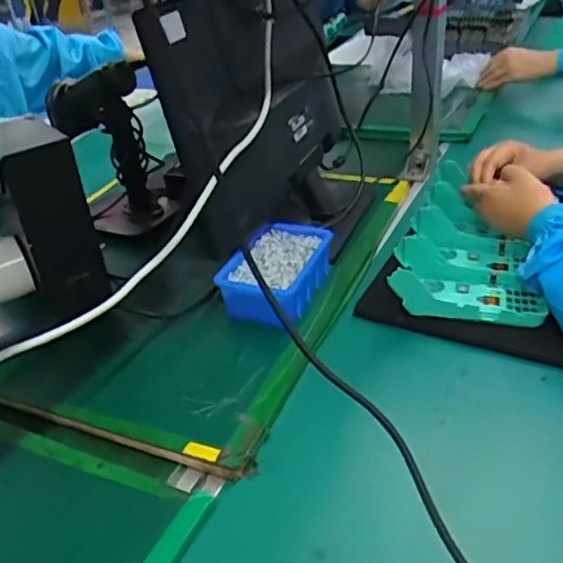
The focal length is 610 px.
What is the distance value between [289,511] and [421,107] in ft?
2.535

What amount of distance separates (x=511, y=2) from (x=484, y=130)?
110.4 centimetres

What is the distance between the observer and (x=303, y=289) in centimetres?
69.0

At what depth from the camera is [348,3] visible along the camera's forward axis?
236.8cm

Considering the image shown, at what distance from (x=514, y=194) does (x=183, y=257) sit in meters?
0.418

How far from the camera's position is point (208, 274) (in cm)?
80.7

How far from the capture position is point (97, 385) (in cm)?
71.2

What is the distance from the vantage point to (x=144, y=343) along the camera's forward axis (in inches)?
28.04

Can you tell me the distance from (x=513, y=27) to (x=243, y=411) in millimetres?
1458

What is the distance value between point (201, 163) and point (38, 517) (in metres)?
0.381

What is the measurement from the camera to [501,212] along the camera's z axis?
0.747 meters

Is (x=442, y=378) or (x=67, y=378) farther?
(x=67, y=378)

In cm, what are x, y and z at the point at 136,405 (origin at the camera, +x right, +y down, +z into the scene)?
(-17.3, 14.8, 72.0)

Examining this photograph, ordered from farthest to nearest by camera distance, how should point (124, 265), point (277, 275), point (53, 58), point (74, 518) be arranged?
point (53, 58) > point (124, 265) > point (277, 275) > point (74, 518)

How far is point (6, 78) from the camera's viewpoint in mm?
1277

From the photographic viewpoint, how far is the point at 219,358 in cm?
71.9

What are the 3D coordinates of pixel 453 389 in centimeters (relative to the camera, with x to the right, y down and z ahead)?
(17.3, 10.9, 61.3)

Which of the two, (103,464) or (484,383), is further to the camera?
(484,383)

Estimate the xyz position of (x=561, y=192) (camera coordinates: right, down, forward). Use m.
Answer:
(0.409, -0.130, 0.889)

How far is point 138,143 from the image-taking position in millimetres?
858

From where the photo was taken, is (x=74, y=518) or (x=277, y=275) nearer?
(x=74, y=518)

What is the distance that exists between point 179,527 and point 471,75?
4.155 ft

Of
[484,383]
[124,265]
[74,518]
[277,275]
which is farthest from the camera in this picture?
[124,265]
